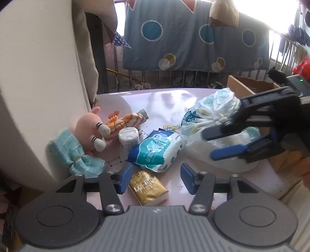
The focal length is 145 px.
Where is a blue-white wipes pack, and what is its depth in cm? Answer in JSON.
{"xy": [159, 153], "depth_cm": 28.9}
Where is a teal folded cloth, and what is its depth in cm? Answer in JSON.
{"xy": [73, 153], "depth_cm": 26.6}
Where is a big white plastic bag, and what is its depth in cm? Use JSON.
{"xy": [201, 148], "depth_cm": 30.8}
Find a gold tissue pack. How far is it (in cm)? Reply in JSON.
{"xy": [147, 187], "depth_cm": 24.1}
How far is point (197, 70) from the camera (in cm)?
139.4
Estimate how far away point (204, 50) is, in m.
1.236
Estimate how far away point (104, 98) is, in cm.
55.4
